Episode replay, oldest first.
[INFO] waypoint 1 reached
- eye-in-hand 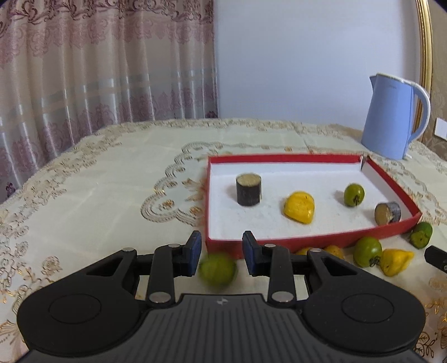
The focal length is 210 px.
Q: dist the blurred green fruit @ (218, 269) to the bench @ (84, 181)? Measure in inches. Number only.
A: 13.1
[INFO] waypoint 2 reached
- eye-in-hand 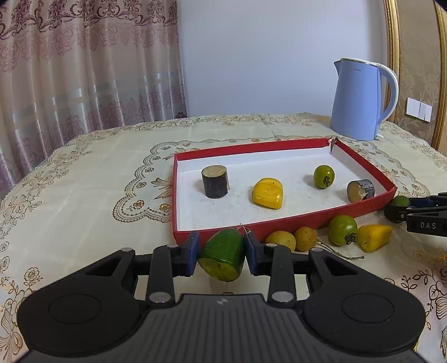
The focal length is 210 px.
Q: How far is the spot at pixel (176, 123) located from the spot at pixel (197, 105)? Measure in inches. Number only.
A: 31.6
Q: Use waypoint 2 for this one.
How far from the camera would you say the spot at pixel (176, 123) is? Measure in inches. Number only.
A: 24.2
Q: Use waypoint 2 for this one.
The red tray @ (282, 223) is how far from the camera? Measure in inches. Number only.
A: 7.9
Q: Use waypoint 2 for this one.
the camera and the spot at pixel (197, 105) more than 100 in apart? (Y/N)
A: N
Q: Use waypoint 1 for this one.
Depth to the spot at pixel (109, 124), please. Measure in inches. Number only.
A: 31.5
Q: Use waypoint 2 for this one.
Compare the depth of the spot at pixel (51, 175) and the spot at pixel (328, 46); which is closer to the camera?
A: spot at pixel (51, 175)
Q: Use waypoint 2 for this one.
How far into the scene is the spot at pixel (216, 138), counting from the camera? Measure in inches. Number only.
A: 19.7
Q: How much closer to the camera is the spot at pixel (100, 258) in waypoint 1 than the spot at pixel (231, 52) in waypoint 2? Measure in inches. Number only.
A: 34.7
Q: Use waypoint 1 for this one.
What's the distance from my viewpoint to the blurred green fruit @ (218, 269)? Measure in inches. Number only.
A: 6.7
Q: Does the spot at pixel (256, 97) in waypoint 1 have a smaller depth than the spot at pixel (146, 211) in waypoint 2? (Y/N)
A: N
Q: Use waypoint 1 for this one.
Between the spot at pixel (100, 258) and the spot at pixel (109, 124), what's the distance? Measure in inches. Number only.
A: 30.7
